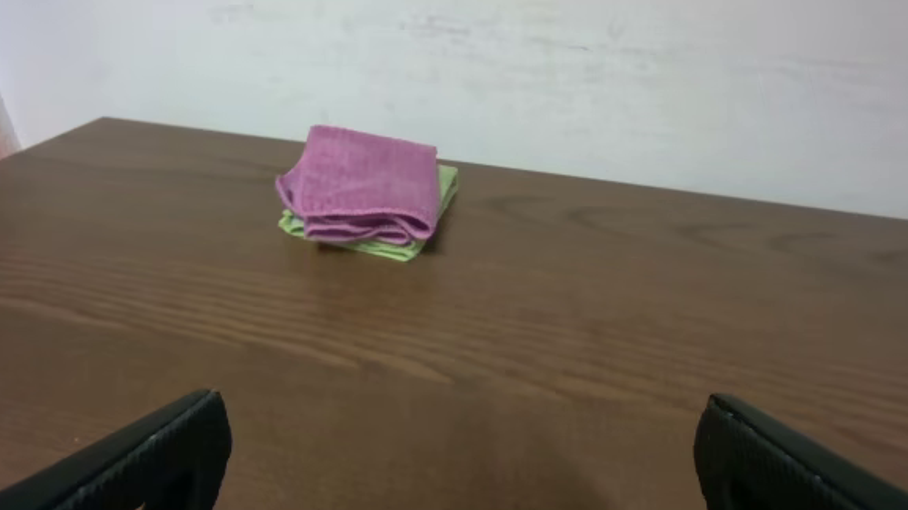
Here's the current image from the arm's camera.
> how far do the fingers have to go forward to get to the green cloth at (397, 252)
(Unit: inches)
12.5 inches.
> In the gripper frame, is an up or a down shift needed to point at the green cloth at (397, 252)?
Down.
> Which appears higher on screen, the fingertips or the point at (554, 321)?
The point at (554, 321).
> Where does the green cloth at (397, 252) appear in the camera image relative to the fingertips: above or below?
Above.
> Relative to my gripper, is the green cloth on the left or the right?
Left.
